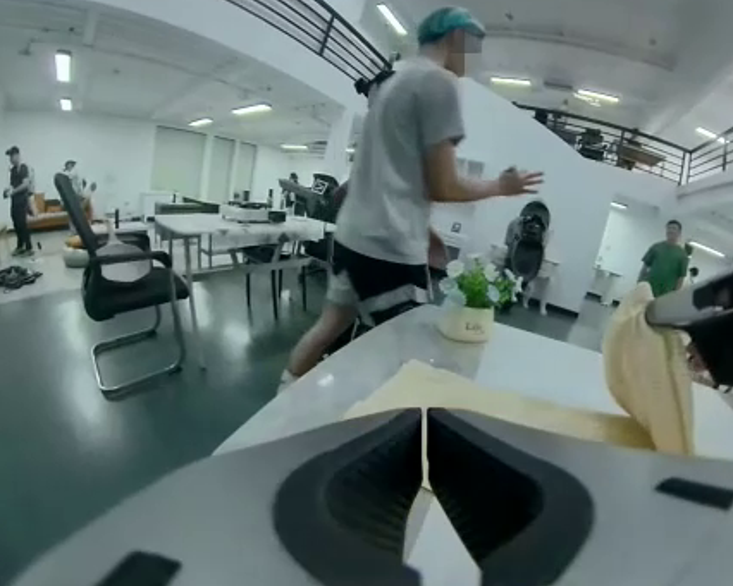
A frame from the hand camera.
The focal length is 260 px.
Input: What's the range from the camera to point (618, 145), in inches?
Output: 121.4 inches.
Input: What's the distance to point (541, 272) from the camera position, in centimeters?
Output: 294.0 centimeters.
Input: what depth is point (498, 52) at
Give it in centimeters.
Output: 466.0 centimeters.
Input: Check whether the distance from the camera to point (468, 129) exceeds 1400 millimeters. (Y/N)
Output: Y.
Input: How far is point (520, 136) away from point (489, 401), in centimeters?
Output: 413.6 centimeters.
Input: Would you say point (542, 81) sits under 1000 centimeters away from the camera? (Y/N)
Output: Y.
